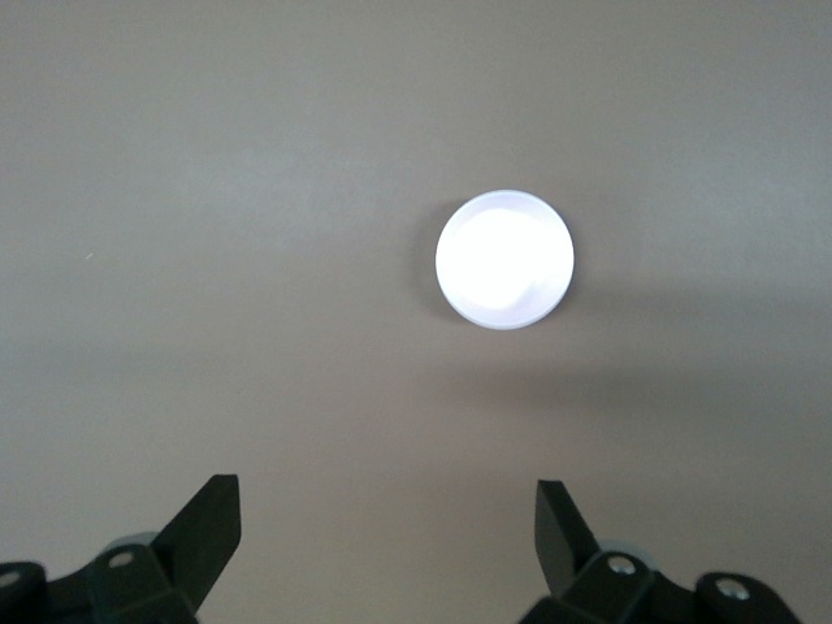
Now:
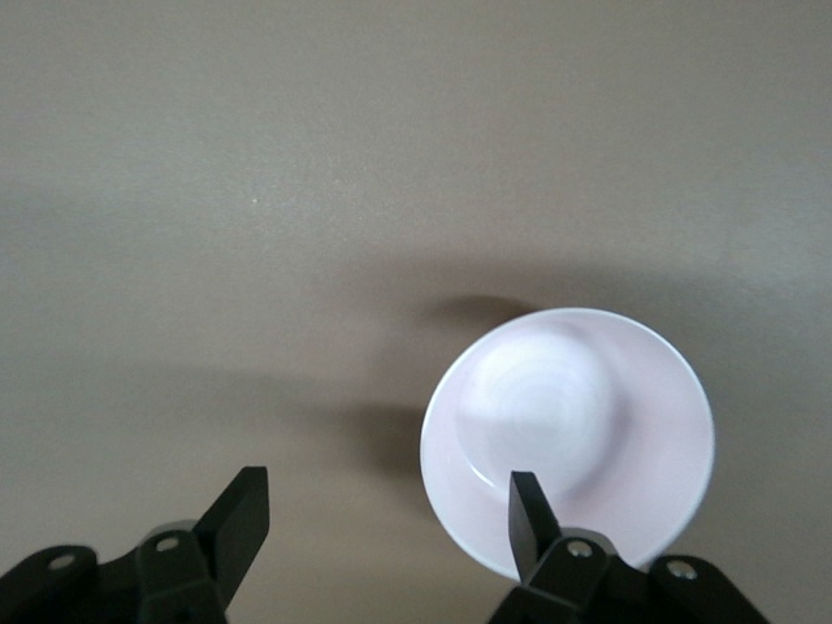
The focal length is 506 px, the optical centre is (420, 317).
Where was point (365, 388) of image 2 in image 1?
[408, 251]
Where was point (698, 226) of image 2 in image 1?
[568, 152]
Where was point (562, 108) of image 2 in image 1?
[492, 101]
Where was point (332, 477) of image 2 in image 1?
[394, 300]
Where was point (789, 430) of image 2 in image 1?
[631, 255]
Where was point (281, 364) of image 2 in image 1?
[365, 243]
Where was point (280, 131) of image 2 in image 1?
[356, 128]
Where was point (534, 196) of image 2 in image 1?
[483, 146]
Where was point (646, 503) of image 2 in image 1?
[550, 291]
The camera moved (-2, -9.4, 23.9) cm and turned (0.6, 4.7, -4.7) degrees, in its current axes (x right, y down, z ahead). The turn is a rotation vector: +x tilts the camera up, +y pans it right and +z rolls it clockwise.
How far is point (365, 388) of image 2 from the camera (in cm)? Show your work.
Match in image 1: (408, 251)
Lens distortion: small
Without the rotation = (408, 251) rotated by (-0.6, -4.7, 4.7) degrees = (372, 254)
Disparity in y = 254 - 388 = -134 px
Pixels from centre = 254 - 317 = -63 px
Depth = (focal length * move down - pixels from centre * move ahead) / disparity = (506 * (-9.4) - (-63) * 23.9) / (-134) = (-4756.4 - (-1505.7)) / (-134) = -3250.7 / (-134) = 24.3 cm
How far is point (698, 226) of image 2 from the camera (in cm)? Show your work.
Match in image 1: (568, 152)
Lens distortion: small
Without the rotation = (568, 152) rotated by (-0.6, -4.7, 4.7) degrees = (536, 172)
Disparity in x = 536 - 698 = -162 px
Pixels from centre = 536 - 420 = 116 px
Depth = (focal length * move right - pixels from centre * move ahead) / disparity = (506 * (-2) - 116 * 23.9) / (-162) = (-1012 - 2772.4) / (-162) = -3784.4 / (-162) = 23.4 cm
